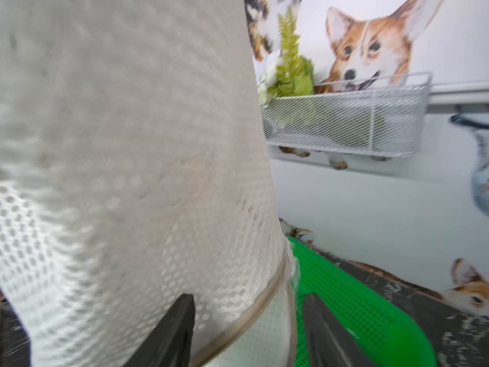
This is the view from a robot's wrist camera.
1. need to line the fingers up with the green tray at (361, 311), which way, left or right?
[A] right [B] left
[A] right
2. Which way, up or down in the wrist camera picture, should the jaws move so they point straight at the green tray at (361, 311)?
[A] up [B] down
[B] down
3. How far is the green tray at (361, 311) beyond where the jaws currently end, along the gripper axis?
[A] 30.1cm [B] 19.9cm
[B] 19.9cm
